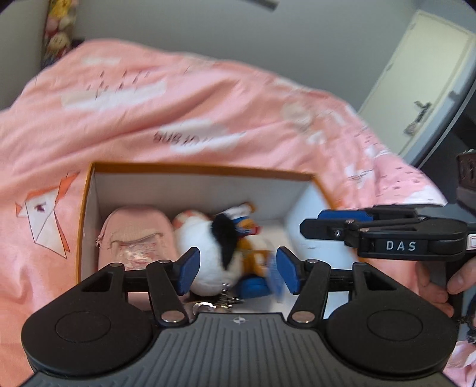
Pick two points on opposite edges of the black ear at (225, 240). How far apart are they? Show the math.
Real size ≈ 2.2 cm
Edge pixels: (218, 243), (238, 236)
Apparent size = √((238 − 218)² + (243 − 236)²) = 21 px
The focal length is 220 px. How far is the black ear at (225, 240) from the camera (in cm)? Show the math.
Distance from the camera = focal length × real size / apparent size = 220 × 2.2 / 21 = 23.0 cm
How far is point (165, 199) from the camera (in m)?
0.26
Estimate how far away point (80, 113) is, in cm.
28.7
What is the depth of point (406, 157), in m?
1.70
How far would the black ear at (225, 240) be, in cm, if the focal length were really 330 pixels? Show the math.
Distance from the camera = focal length × real size / apparent size = 330 × 2.2 / 21 = 34.6 cm
